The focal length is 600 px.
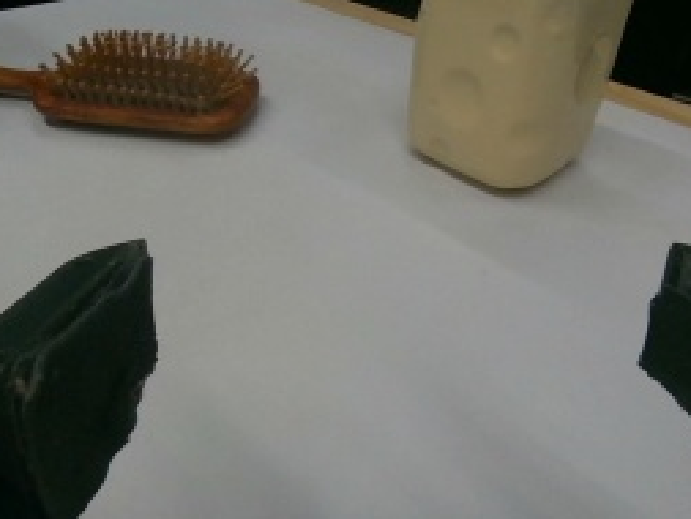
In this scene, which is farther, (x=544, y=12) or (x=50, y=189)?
(x=50, y=189)

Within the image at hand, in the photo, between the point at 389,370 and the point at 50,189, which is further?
the point at 50,189

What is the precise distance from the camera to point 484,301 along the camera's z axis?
0.799 feet

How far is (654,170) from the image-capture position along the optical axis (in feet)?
1.112

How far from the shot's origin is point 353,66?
1.467ft

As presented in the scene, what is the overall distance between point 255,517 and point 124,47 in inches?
11.96

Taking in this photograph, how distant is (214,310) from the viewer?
0.232m

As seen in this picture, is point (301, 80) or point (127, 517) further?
point (301, 80)

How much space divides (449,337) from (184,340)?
99 mm

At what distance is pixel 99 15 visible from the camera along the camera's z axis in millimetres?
516

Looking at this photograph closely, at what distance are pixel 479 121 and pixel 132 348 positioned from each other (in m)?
0.240

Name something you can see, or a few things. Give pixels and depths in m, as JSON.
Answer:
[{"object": "hairbrush", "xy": [102, 83], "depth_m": 0.341}, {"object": "cup", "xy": [520, 55], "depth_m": 0.260}]

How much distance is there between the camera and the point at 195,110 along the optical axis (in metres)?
0.341

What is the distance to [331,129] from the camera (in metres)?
0.360

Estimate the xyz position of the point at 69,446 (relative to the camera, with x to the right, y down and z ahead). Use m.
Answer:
(-0.032, 0.022, 0.069)

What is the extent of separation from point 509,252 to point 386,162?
94 millimetres

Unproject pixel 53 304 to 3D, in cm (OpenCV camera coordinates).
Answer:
(-3.6, 0.5, 7.2)

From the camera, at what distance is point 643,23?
4.806 ft
